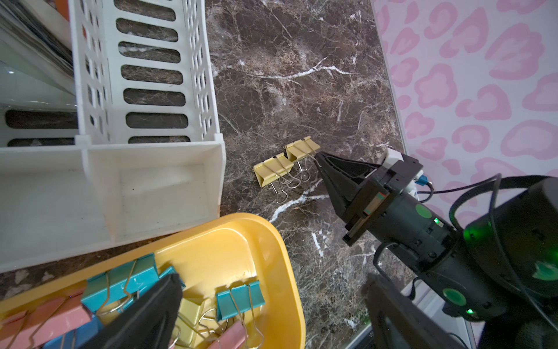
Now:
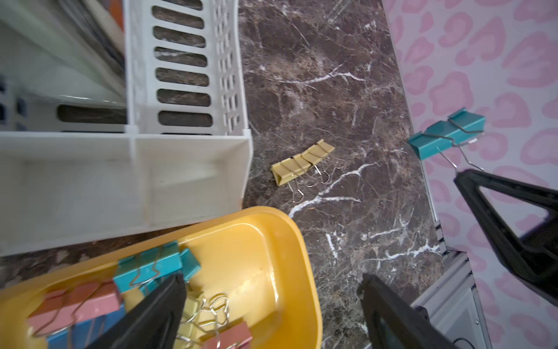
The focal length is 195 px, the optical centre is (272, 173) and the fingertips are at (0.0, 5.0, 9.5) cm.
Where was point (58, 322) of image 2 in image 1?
[15, 347]
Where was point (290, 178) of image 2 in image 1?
[273, 178]
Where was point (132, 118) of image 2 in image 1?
[84, 127]
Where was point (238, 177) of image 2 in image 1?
[213, 183]
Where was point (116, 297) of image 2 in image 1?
[87, 314]
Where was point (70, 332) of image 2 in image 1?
out of view
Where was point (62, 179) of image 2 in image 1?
[13, 195]
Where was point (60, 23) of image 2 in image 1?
out of view
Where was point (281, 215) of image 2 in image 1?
[261, 221]
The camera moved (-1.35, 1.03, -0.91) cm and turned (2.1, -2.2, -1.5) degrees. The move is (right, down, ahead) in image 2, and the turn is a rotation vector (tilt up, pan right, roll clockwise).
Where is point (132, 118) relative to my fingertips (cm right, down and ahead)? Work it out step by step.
Same point in image 1: (84, 127)
Lens distortion: small
With the camera's turn undone = (84, 127) rotated by (-2.1, 2.2, 1.5) degrees = (100, 131)
Disparity in x = 100 - 132 = -32 px
Pixels from centre = 100 - 272 = -172 px
Depth = (focal length × move right - pixels from centre × move ahead) / disparity = (195 × (-1.35) - (-172) × (-0.91)) / (-32) = (-263.25 - 156.52) / (-32) = -419.77 / (-32) = 13.1 cm
Right of the camera ≈ -9.3 cm
Down from the camera ≈ -3.5 cm
Offset = (right, down, depth) - fingertips = (-9.3, -3.5, 13.1) - (0.0, 5.0, 9.5) = (-9.3, -8.5, 3.6) cm
Between the fingers? no
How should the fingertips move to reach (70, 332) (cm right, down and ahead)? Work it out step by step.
Same point in image 1: out of view, so can't triangulate
Estimated depth ≈ 15.5 cm
Right of the camera ≈ -16.1 cm
Down from the camera ≈ 11.8 cm
Offset = (right, down, depth) - fingertips = (-16.1, 11.8, 15.5) - (0.0, 5.0, 9.5) = (-16.1, 6.8, 6.0) cm
Between the fingers? no
